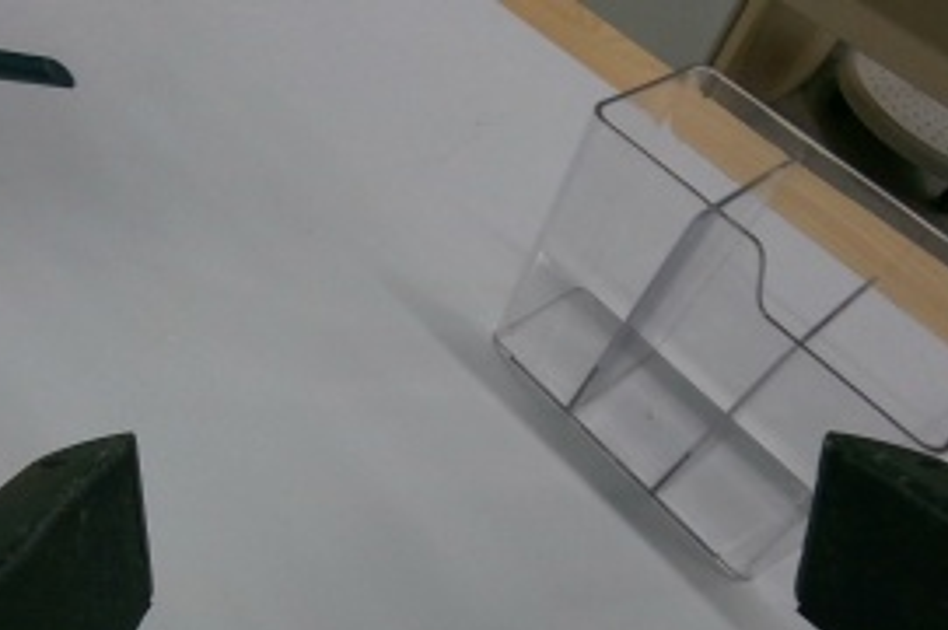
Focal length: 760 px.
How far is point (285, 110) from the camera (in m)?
0.345
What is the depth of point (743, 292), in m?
0.201
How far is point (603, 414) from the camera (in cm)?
26.4
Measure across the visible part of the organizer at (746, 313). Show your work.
Actual size ≈ 11.2 cm
Edge pixels: (608, 449), (865, 182)
Size in the image = sqrt((865 - 608)^2 + (449 - 182)^2) = 371 px
